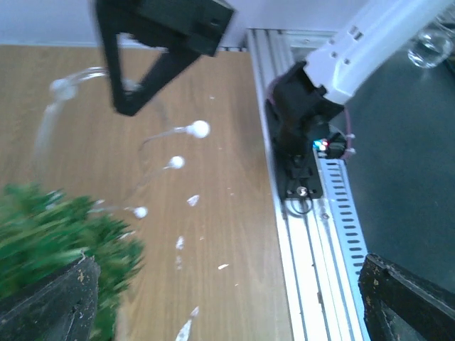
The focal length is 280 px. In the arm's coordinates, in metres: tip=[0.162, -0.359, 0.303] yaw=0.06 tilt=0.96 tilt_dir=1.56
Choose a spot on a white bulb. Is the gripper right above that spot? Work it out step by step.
White bulb: pixel (178, 161)
Where the gripper would land: (208, 314)
Error right in the picture ≈ -0.053 m
Error up in the picture ≈ 0.222 m
Picture right, in the arm's axes = (cos(yaw), sin(yaw)) = (cos(0.06), sin(0.06)) = (0.998, 0.060)
Picture up, in the arm's axes = (-sin(yaw), cos(yaw)) = (-0.060, 0.998)
Move = error right × picture right + error up × picture up = -0.053 × (0.998, 0.060) + 0.222 × (-0.060, 0.998) = (-0.066, 0.218) m
Target = tip + move = (0.162, -0.359) + (-0.066, 0.218) = (0.096, -0.141) m
Distance to move = √((-0.066)² + 0.218²) = 0.228 m
Lined up (within 0.02 m)? 0.228 ≥ 0.02, so no
